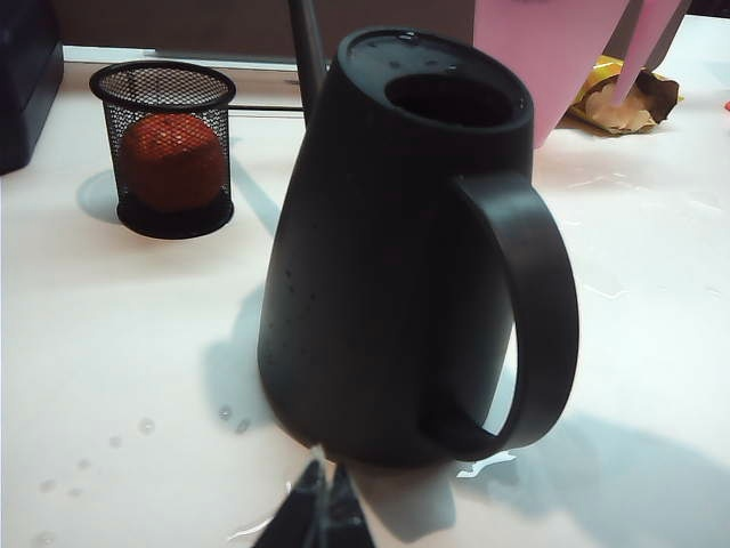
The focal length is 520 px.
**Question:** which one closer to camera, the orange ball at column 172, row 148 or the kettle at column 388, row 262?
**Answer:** kettle

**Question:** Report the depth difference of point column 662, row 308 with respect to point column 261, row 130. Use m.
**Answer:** -0.139

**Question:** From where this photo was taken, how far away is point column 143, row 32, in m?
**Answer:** 0.616

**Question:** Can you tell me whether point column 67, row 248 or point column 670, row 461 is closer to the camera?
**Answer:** point column 670, row 461

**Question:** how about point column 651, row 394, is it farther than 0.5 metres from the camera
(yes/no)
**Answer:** No

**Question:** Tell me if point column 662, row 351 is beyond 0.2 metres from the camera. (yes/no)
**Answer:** Yes

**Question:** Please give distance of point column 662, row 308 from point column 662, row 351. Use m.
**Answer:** 0.050

